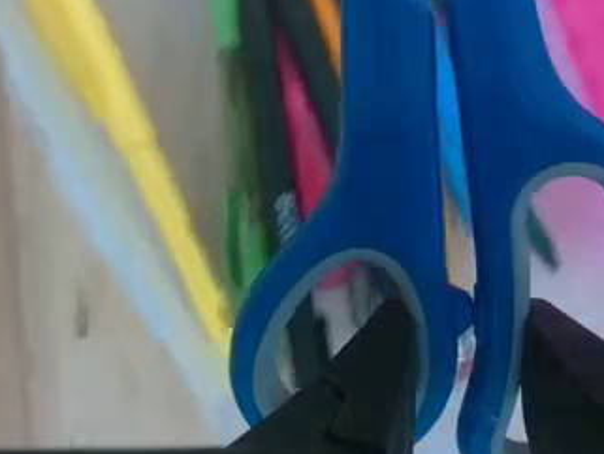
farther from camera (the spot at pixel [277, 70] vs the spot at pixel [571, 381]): spot at pixel [277, 70]
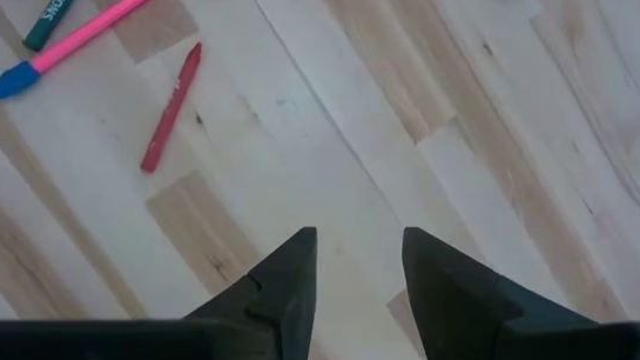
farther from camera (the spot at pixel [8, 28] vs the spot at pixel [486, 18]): spot at pixel [486, 18]
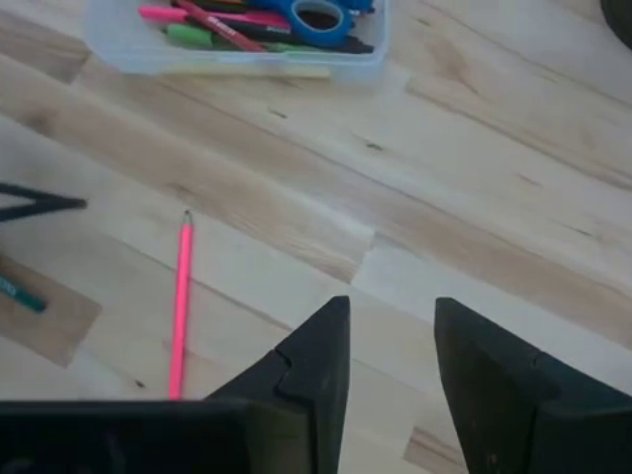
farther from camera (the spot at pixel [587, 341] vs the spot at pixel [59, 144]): spot at pixel [59, 144]
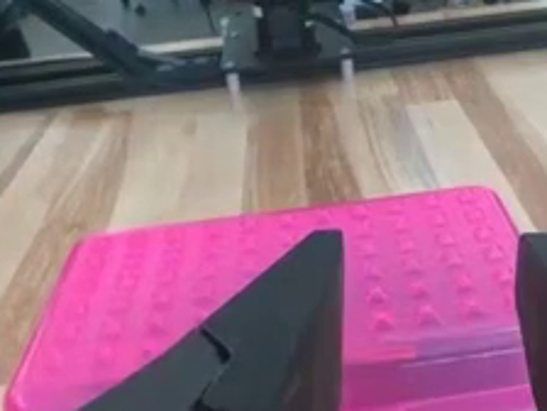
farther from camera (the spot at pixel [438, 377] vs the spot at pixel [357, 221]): spot at pixel [357, 221]
